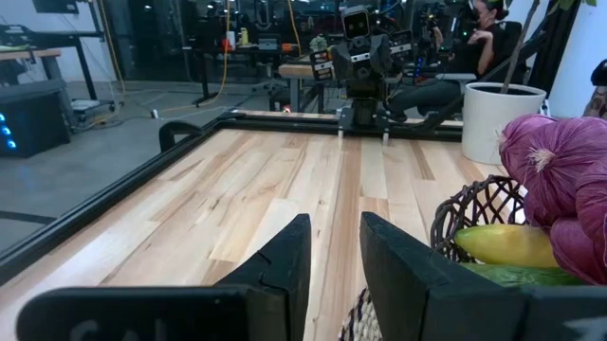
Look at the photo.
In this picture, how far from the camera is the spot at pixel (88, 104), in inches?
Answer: In this image, the depth of the spot at pixel (88, 104) is roughly 143.0 in.
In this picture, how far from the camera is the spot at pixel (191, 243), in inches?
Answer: In this image, the depth of the spot at pixel (191, 243) is roughly 14.9 in.
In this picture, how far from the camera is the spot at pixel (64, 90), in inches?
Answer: In this image, the depth of the spot at pixel (64, 90) is roughly 118.6 in.
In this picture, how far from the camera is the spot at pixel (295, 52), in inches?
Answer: In this image, the depth of the spot at pixel (295, 52) is roughly 155.0 in.
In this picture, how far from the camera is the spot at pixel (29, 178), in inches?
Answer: In this image, the depth of the spot at pixel (29, 178) is roughly 93.0 in.
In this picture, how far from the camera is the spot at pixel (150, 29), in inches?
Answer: In this image, the depth of the spot at pixel (150, 29) is roughly 180.2 in.
